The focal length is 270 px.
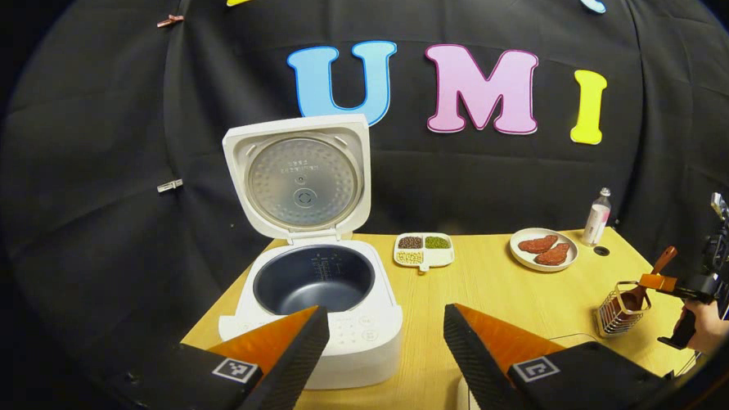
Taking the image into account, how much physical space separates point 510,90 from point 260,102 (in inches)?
30.36

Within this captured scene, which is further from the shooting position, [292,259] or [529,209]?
[529,209]

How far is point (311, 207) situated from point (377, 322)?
0.273 m

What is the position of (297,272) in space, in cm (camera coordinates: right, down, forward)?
(-13.3, 15.1, 49.0)

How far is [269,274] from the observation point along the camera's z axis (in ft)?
1.413

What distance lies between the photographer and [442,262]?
0.619 meters

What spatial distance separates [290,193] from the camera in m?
0.451

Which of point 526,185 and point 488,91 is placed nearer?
point 488,91

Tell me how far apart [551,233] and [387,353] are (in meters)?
0.667

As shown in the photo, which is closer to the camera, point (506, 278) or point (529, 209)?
point (506, 278)

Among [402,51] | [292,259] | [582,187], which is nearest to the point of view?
[292,259]

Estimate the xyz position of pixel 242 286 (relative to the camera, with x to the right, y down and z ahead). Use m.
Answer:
(-0.307, 0.235, 0.577)

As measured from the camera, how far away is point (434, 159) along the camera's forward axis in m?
0.743

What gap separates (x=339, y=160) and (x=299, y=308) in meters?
0.320

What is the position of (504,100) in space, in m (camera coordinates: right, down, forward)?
(0.405, -0.343, 0.624)

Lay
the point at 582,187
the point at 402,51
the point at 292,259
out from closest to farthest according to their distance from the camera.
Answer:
the point at 292,259 < the point at 402,51 < the point at 582,187

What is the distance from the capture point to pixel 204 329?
418 millimetres

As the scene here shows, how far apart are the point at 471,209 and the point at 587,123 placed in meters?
0.548

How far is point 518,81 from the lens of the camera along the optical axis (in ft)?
1.927

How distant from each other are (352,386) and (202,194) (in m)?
0.855

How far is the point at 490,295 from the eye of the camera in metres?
0.490

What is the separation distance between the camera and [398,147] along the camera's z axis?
743 millimetres

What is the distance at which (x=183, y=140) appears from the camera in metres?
0.743
